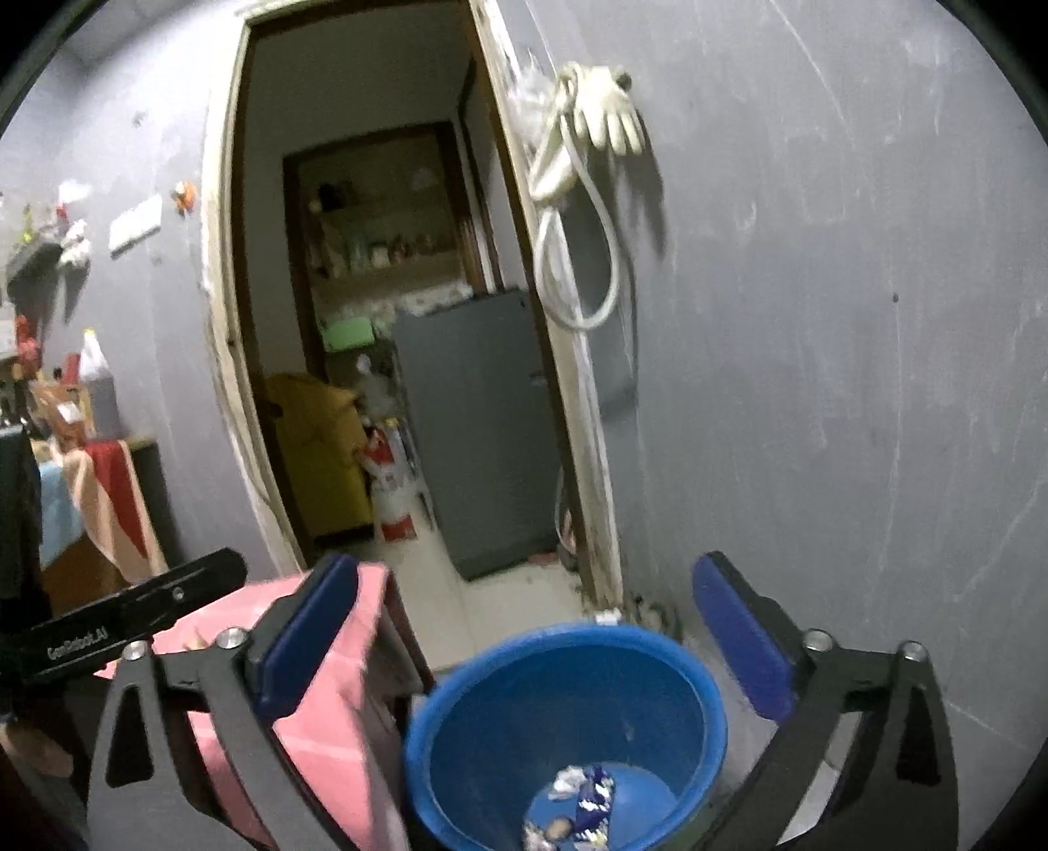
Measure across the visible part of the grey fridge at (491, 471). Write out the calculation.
True size ~ 83.6 cm
Edge pixels: (456, 305), (512, 565)
Apparent size = sqrt((512 - 456)**2 + (565 - 305)**2) = 266 px
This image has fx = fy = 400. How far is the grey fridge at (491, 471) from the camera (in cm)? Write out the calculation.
Depth = focal length * true size / apparent size = 400 * 83.6 / 266 = 125.7 cm
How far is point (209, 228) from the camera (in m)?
0.585
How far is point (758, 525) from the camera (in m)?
0.549
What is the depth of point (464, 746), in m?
0.318
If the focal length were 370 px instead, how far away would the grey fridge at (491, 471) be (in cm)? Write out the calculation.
Depth = focal length * true size / apparent size = 370 * 83.6 / 266 = 116.3 cm
